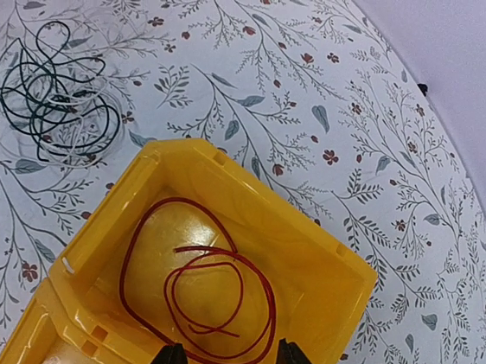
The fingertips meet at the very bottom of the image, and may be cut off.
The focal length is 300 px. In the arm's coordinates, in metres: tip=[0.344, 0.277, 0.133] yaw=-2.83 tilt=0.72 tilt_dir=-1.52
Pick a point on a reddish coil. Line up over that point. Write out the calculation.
Reddish coil: pixel (198, 328)
Going straight down, the gripper lands at: (193, 316)
Offset right in the image: about 0.003 m
Offset up in the image: about -0.009 m
Image right, in the arm's axes = (cos(yaw), sin(yaw)) = (cos(-2.83), sin(-2.83)) = (-0.952, -0.307)
Image up, in the arm's axes = (-sin(yaw), cos(yaw)) = (0.307, -0.952)
Move = offset right * image right + offset up * image up = 0.003 * (-0.952, -0.307) + (-0.009) * (0.307, -0.952) = (-0.006, 0.008) m
New position = tip + move = (0.344, 0.277) + (-0.006, 0.008) = (0.338, 0.285) m
Length of the move = sqrt((-0.006)^2 + 0.008^2) = 0.010 m
Lined up to begin with (within 0.02 m)? 0.010 < 0.02, so yes
